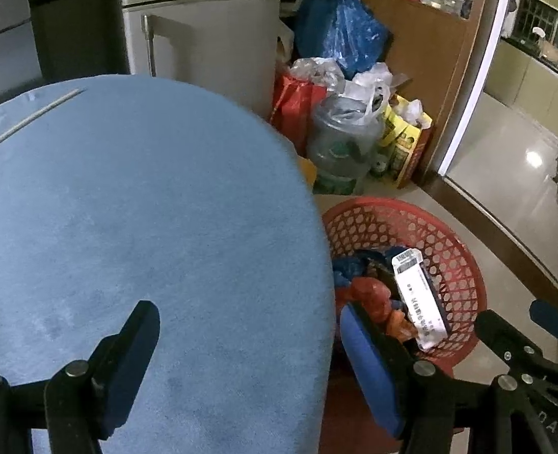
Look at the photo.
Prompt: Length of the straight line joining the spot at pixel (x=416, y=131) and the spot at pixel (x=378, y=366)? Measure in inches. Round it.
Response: 48 inches

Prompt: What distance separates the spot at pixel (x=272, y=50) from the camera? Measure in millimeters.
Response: 974 millimeters

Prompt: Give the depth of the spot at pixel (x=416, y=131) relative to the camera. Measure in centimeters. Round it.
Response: 112 centimeters

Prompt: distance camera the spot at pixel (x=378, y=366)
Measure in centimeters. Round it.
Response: 8 centimeters

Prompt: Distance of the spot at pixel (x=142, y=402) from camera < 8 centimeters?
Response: No

